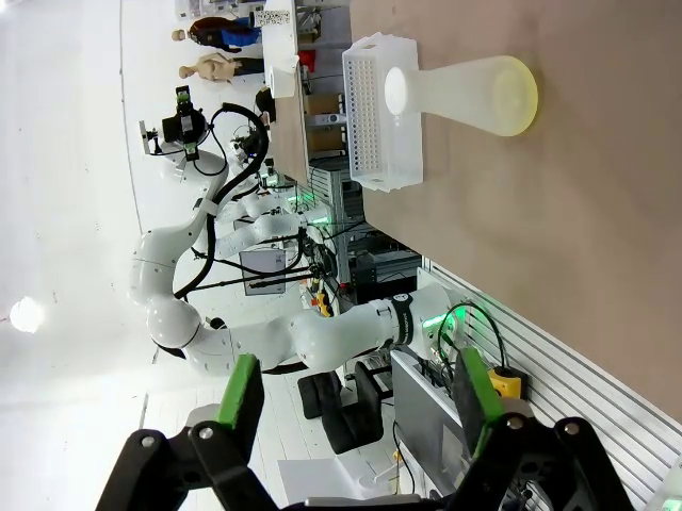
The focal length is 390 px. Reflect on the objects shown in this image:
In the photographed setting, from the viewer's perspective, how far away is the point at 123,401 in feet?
8.937

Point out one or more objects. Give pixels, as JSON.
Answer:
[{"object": "flask", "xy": [468, 94]}]

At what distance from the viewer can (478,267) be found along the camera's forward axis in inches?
22.78

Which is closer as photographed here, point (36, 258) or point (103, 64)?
point (103, 64)

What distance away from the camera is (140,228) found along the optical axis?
3374 millimetres

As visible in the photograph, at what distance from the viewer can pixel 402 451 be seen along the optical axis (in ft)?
4.154

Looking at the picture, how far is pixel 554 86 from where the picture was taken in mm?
359

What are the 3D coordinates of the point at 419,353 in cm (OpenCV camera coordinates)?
(19.1, 22.9, 93.3)

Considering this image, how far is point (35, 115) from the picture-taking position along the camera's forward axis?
269.4 centimetres

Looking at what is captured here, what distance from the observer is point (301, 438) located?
2495 mm

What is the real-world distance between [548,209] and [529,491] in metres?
0.593

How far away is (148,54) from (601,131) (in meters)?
3.797

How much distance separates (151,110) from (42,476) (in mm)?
3245

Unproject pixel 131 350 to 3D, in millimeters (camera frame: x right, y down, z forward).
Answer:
(-2082, 878, 3368)

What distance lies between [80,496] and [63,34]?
395.7 centimetres

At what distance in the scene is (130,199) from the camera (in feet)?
10.740

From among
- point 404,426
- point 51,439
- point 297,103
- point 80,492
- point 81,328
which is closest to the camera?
point 404,426

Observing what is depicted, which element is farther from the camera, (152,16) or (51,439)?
(152,16)
